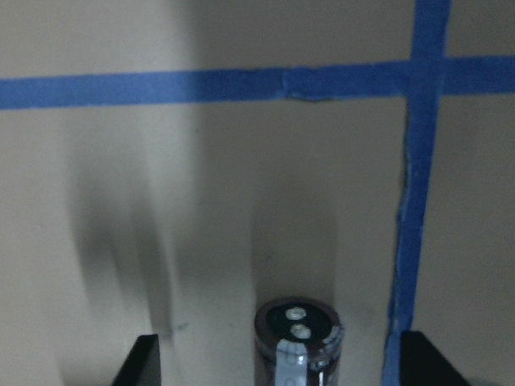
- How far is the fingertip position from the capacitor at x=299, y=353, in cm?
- 4.3 cm
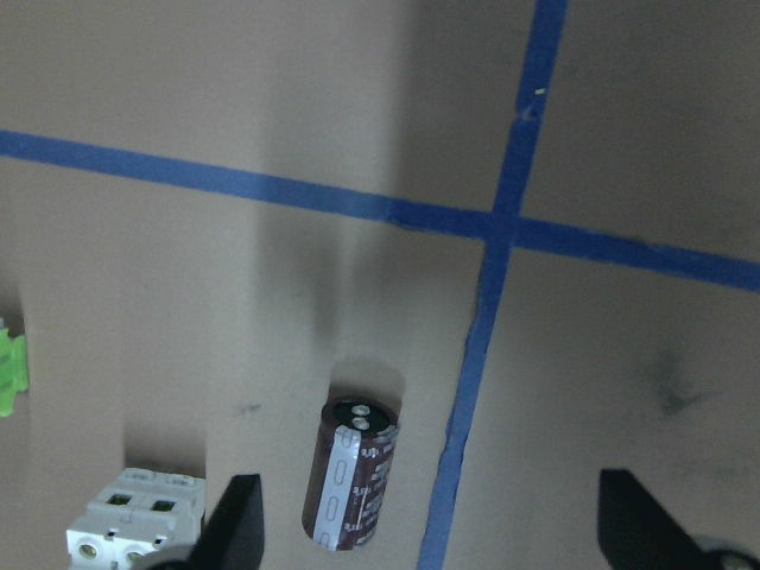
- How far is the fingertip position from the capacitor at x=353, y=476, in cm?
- 4.4 cm
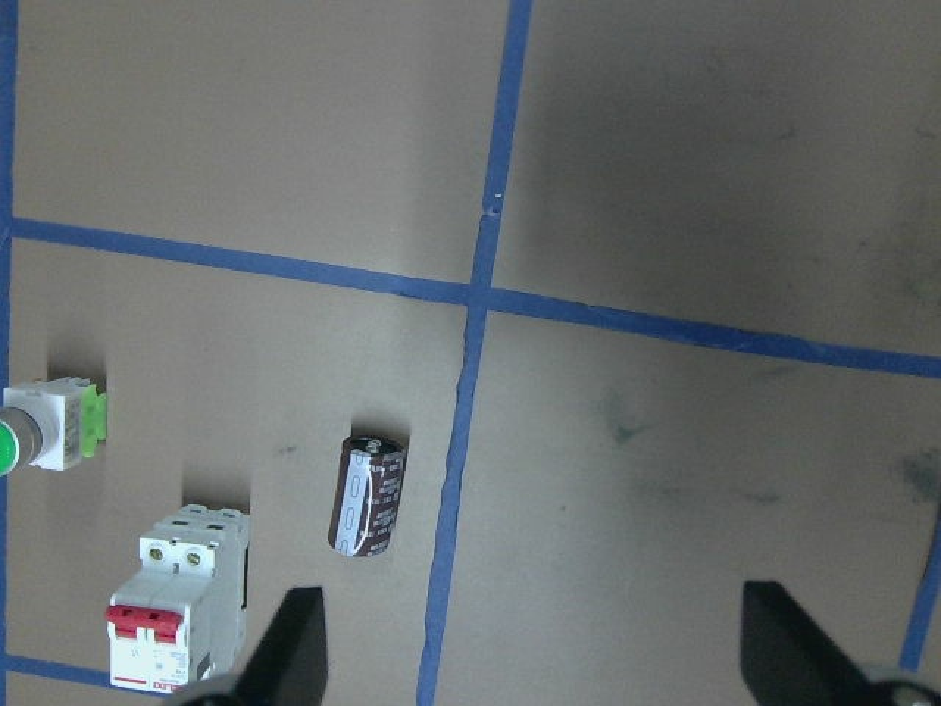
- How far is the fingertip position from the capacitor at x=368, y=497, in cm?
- 16.6 cm
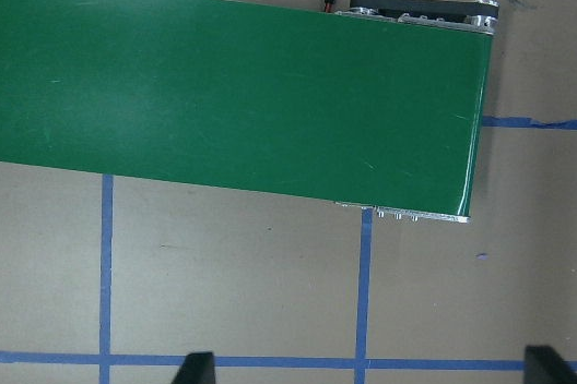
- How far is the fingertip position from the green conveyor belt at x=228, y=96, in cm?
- 29.0 cm
